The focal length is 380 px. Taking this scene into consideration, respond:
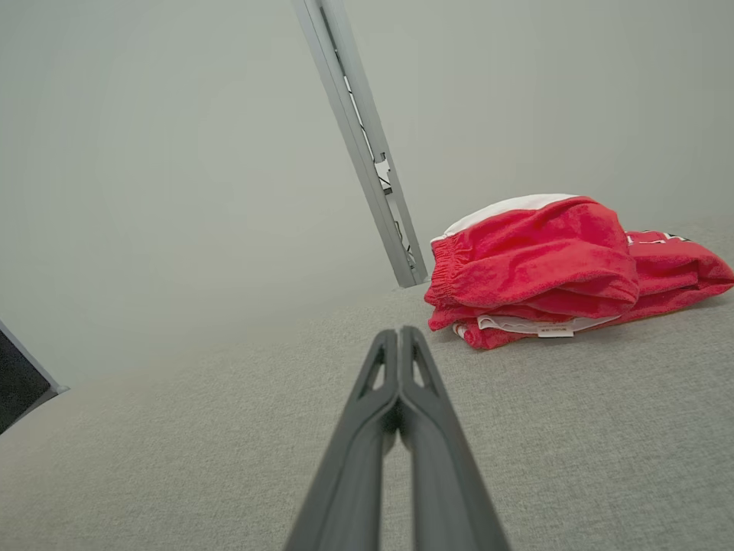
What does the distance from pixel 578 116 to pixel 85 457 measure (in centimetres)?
80.6

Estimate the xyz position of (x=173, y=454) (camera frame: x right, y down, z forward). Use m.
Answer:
(-0.168, 0.156, 0.333)

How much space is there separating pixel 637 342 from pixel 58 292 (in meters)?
1.035

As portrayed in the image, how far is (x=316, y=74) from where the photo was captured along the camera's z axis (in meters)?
0.622

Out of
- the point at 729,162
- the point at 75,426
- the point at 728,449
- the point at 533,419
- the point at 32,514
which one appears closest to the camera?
the point at 728,449

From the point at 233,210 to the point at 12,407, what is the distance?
116.8cm

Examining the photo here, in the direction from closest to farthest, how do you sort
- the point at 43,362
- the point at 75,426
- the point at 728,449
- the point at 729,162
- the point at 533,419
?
the point at 728,449 < the point at 533,419 < the point at 75,426 < the point at 729,162 < the point at 43,362

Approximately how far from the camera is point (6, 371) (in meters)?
1.256

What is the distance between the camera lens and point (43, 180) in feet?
2.393

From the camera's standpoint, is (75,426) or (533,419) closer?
(533,419)

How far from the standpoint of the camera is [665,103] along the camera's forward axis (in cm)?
56.0

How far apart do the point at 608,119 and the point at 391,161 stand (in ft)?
1.203

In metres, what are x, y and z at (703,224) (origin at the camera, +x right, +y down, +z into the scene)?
(0.355, -0.054, 0.365)

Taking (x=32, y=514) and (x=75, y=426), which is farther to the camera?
(x=75, y=426)

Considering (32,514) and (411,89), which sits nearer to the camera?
(32,514)

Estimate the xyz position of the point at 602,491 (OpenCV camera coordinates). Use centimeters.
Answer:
(11.6, 10.7, 17.4)

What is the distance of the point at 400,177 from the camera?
67.9cm

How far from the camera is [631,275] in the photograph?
9.38 inches

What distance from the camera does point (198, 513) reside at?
0.855 feet

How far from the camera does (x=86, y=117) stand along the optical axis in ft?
2.220

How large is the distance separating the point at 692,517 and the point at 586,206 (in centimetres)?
21.7

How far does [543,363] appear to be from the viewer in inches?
10.16

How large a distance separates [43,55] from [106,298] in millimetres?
465
